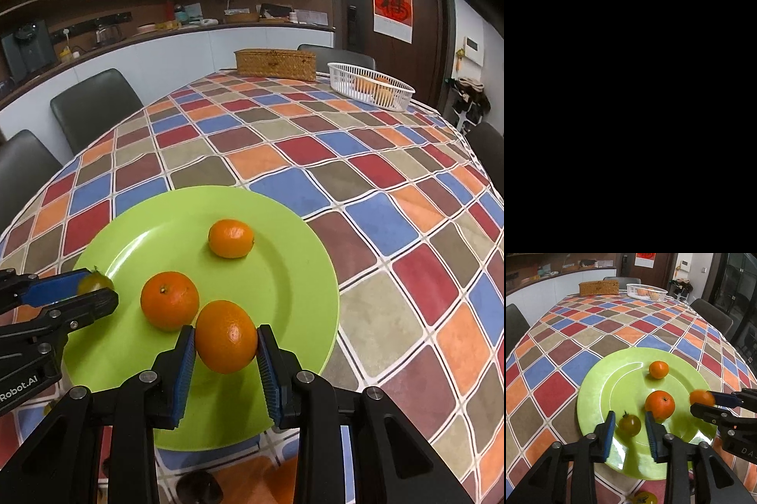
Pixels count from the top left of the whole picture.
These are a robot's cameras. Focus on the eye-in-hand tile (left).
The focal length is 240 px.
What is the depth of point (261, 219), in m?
0.200
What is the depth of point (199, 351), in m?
0.110
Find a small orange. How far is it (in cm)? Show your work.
Position in the image: (231, 237)
Edge pixels: (207, 239), (253, 239)
Size in the image = 253 - 207 = 46 px
Physical size ≈ 3.5 cm
Distance = focal length · physical size / size in the image = 240 · 3.5 / 46 = 18.3 cm
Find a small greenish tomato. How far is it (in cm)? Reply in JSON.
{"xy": [94, 282], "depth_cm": 14.9}
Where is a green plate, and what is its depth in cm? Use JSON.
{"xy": [284, 279], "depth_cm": 17.2}
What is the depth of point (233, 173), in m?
0.267
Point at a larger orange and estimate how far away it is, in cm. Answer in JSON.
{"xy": [170, 301], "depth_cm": 14.7}
